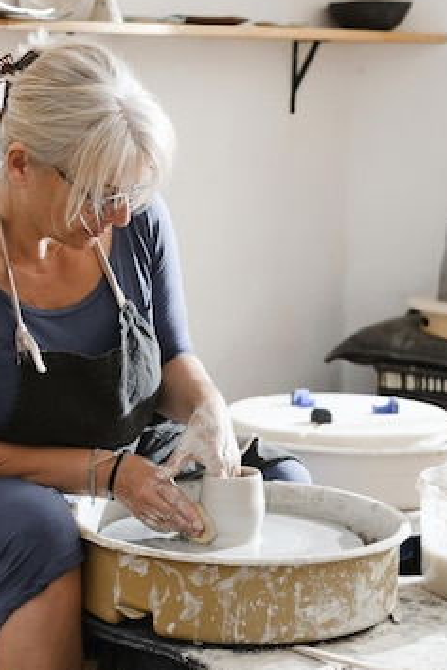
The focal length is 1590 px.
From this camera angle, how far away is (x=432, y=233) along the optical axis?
3.97 meters

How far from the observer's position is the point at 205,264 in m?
3.61

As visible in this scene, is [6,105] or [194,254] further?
[194,254]

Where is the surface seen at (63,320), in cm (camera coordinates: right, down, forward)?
(-24, -2, 234)

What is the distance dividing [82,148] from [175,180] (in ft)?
4.50

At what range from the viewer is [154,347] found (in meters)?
2.45

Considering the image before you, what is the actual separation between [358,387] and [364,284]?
0.86ft

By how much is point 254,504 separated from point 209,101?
1663 millimetres

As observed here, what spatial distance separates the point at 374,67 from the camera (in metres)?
3.97

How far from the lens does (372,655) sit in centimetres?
189

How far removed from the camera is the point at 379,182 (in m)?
4.01

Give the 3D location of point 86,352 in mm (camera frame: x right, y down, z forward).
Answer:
(-204, 27, 2360)

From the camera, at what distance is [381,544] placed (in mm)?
1926

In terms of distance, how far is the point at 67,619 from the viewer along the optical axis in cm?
206

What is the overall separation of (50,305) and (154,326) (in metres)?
0.25

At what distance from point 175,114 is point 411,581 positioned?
160 centimetres

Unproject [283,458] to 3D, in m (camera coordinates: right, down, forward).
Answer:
(0.09, 0.19, 2.47)

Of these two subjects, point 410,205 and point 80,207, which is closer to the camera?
point 80,207

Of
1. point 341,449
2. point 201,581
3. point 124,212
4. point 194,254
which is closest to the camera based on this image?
point 201,581

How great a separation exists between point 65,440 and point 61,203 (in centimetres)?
36

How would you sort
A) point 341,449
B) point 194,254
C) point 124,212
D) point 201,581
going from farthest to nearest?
point 194,254 > point 341,449 > point 124,212 > point 201,581

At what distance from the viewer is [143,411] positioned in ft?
8.04

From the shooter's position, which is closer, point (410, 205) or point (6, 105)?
point (6, 105)
